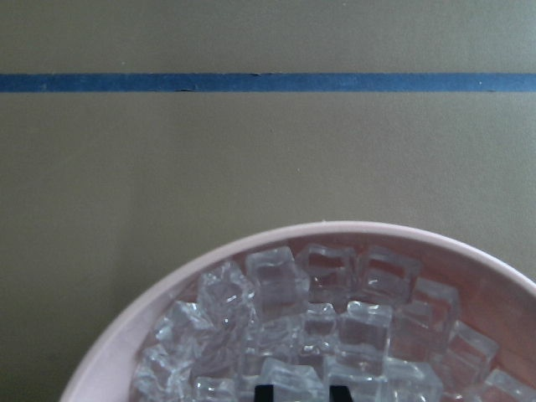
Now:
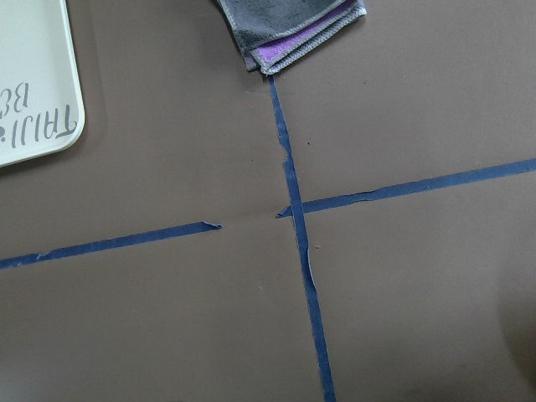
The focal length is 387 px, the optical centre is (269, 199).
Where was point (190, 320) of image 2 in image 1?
out of view
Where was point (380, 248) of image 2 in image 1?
out of view
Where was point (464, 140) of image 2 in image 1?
[112, 23]
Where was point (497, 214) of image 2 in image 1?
[137, 147]
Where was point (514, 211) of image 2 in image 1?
[162, 146]
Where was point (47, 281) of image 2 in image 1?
out of view
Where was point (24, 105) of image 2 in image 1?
out of view
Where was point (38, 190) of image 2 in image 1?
out of view
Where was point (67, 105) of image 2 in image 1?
out of view
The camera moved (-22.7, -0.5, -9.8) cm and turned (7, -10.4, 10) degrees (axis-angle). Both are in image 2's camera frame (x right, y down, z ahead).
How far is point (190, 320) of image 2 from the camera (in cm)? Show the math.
Match in image 1: out of view, so can't triangulate
Estimated depth ≈ 36.8 cm
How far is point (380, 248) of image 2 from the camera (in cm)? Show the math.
Match in image 1: out of view, so can't triangulate
Estimated depth ≈ 34.2 cm
